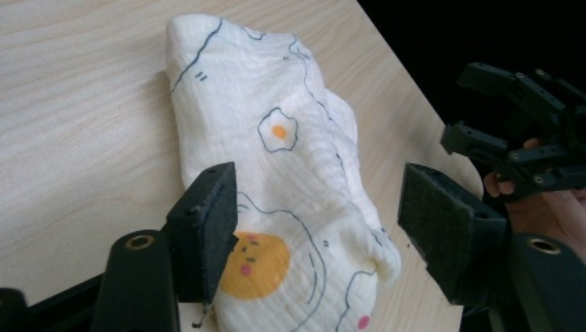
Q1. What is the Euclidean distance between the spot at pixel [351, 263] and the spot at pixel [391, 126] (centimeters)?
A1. 19.4 cm

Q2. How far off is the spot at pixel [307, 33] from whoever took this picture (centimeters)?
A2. 27.3 cm

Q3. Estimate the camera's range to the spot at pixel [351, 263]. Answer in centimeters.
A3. 14.8 cm

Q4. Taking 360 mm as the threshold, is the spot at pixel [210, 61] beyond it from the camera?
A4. Nope

